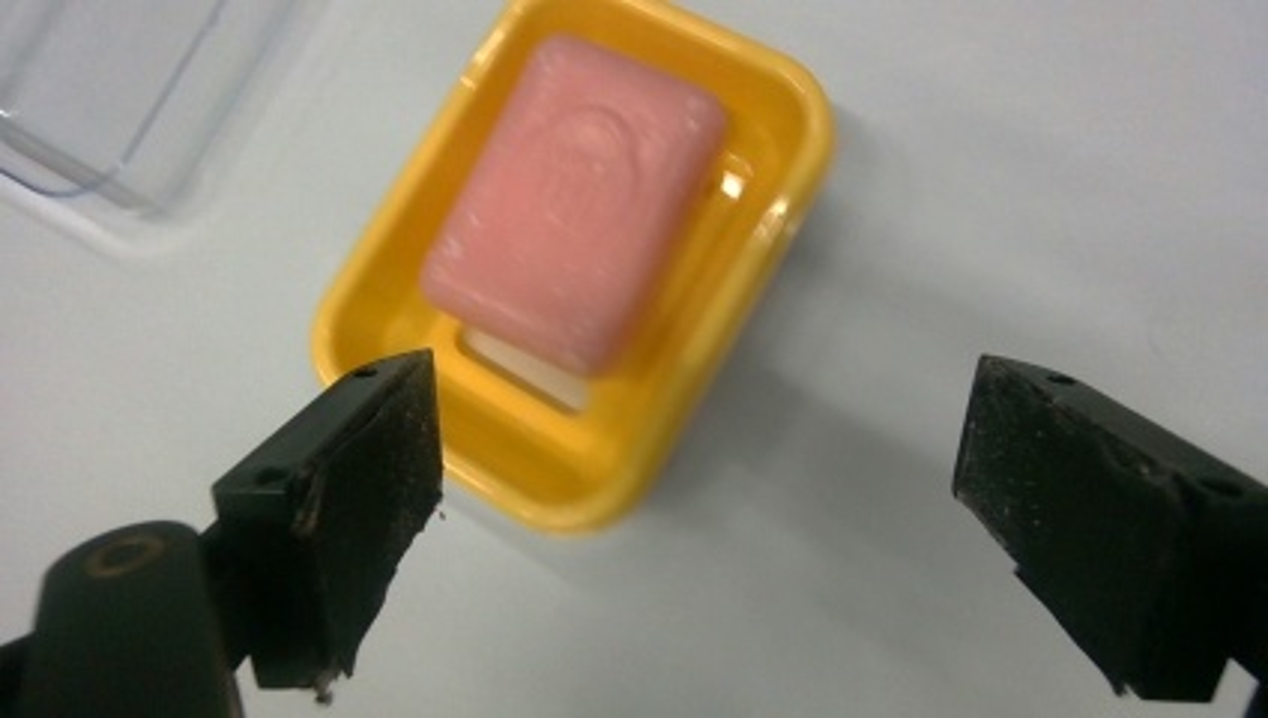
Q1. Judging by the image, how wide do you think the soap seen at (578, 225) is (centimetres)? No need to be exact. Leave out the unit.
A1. 5

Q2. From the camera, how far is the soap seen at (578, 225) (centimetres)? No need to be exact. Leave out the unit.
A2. 15

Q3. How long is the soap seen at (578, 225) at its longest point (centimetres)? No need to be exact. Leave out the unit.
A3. 9

